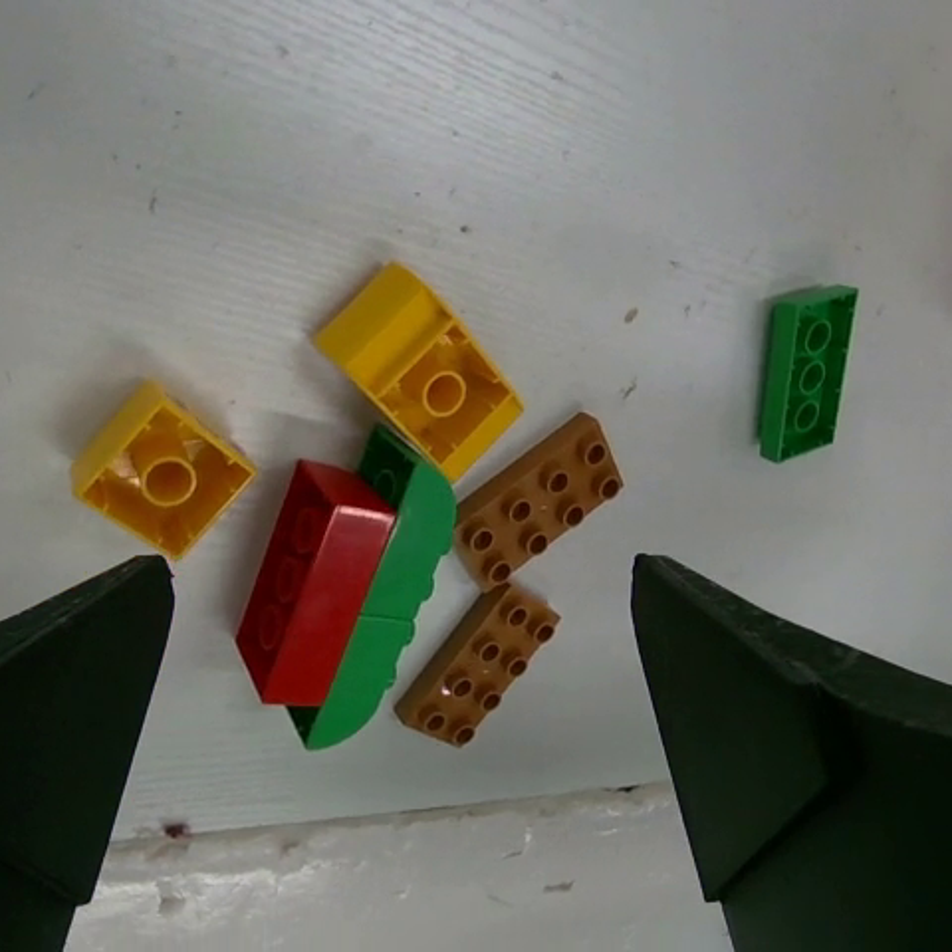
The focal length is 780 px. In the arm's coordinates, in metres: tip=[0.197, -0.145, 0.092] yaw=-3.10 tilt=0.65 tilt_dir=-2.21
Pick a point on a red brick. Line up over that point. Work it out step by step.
Red brick: at (312, 580)
Spot straight below the gripper: (274, 440)
Gap right in the image ≈ 0.000 m
Gap up in the image ≈ -0.030 m
Image right, in the arm's axes = (cos(yaw), sin(yaw)) = (cos(-3.10), sin(-3.10)) = (-0.999, -0.042)
Image up, in the arm's axes = (-sin(yaw), cos(yaw)) = (0.042, -0.999)
Move = gap right * image right + gap up * image up = 0.000 * (-0.999, -0.042) + (-0.030) * (0.042, -0.999) = (-0.001, 0.030) m
Target = tip + move = (0.197, -0.145) + (-0.001, 0.030) = (0.196, -0.115) m
Distance to move = sqrt((-0.001)^2 + 0.030^2) = 0.030 m
Lined up to begin with (within 0.02 m)? 0.030 >= 0.02, so no
